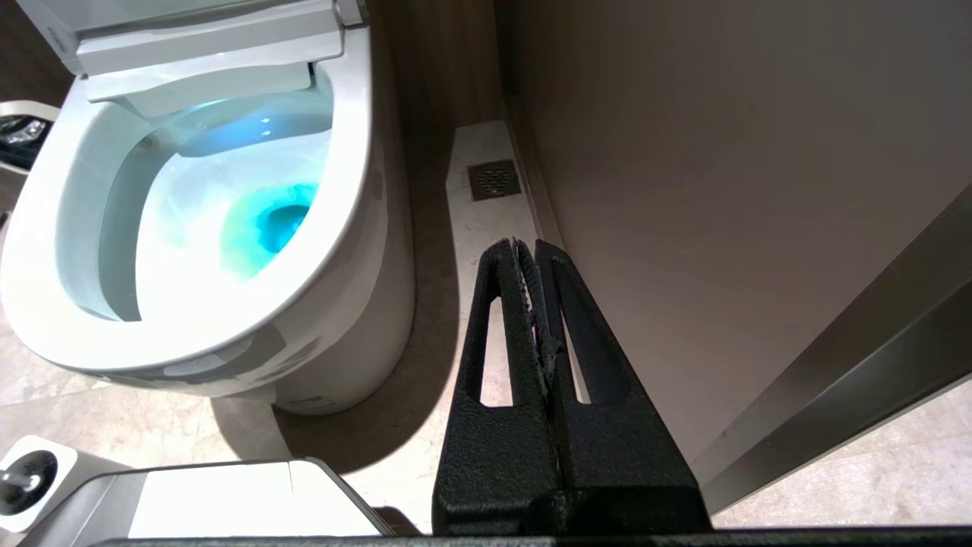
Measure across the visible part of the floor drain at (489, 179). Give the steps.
Actual span ≈ 10.0 cm
Opposite edges: (470, 183), (517, 175)
Apparent span = √((517 - 470)² + (183 - 175)²) = 48 px
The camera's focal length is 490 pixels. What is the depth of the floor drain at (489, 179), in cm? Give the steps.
Distance from the camera = focal length · actual span / apparent span = 490 · 10.0 / 48 = 102.1 cm
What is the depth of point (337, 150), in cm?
52.0
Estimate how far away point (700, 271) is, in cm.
28.4
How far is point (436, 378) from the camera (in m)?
0.794
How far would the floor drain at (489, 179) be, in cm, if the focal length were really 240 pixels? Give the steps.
Distance from the camera = focal length · actual span / apparent span = 240 · 10.0 / 48 = 50.0 cm
